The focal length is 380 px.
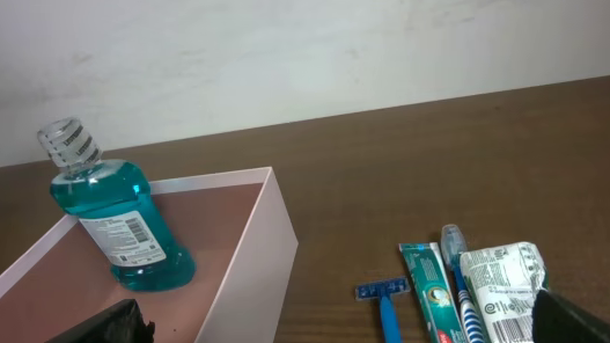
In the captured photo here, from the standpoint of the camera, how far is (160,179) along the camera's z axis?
59.1 cm

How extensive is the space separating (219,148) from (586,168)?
50.7 cm

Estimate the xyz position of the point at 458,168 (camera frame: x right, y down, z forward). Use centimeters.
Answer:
(17.7, -0.3, 42.1)

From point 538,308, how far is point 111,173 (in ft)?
0.99

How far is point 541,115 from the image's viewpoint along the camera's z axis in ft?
1.56

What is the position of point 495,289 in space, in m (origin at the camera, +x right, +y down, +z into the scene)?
(0.128, 0.078, 0.241)

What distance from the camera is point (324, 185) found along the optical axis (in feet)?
1.50

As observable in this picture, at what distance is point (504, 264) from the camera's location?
10.05 inches

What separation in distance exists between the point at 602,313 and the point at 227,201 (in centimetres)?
30.6

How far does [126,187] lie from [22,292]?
0.380 ft

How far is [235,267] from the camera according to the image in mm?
241

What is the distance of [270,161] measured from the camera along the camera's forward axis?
0.55 meters

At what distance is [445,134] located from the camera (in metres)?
0.49

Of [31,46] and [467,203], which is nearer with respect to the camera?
[467,203]

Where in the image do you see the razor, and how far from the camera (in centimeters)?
[384,315], 26.4 centimeters

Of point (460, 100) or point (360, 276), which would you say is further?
point (460, 100)

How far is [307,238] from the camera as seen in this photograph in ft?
1.26

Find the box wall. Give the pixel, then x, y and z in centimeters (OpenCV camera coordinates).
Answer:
[269, 277], at (-2.7, 8.3, 29.4)

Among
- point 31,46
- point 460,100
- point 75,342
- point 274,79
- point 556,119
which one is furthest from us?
point 31,46
